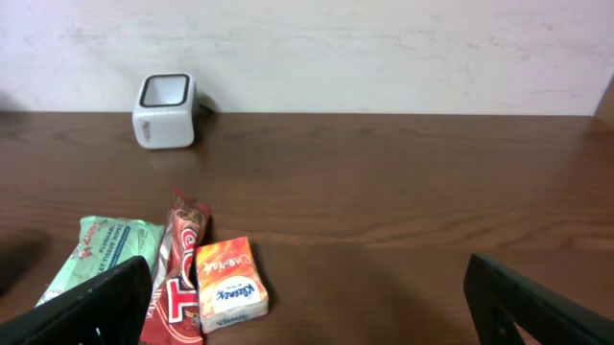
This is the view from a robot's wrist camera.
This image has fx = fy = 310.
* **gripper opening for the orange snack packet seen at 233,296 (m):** 0.05
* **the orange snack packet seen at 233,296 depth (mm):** 238
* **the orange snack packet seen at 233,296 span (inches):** 3
